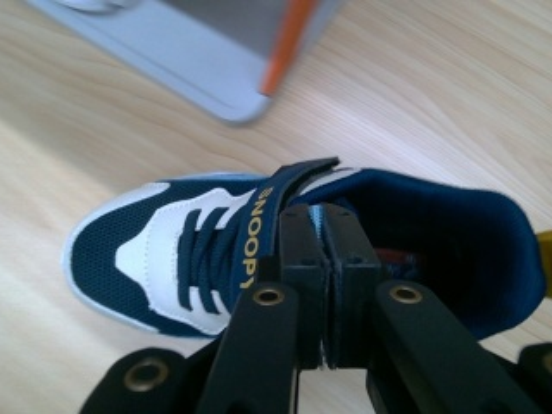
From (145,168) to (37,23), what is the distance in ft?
0.49

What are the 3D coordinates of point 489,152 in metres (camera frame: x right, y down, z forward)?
(0.157, -0.040, 0.273)

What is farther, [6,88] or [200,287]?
[6,88]

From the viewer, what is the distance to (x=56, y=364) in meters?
0.24

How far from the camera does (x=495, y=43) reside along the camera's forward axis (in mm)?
289

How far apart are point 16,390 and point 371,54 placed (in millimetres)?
340

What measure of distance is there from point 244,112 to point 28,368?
0.22 meters

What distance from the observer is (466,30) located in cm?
29.2

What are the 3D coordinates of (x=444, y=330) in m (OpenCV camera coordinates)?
(0.027, 0.020, 0.060)

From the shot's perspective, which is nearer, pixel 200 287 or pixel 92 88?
pixel 200 287

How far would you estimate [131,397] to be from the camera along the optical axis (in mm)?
51

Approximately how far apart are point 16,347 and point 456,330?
28.1cm

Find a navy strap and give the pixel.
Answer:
(263, 233)

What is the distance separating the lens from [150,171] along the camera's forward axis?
269mm

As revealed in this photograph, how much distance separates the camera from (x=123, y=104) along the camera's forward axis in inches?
11.04

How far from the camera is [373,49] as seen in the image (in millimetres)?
289

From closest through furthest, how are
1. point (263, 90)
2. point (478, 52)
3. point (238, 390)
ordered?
point (238, 390)
point (263, 90)
point (478, 52)

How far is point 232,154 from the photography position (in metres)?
0.27
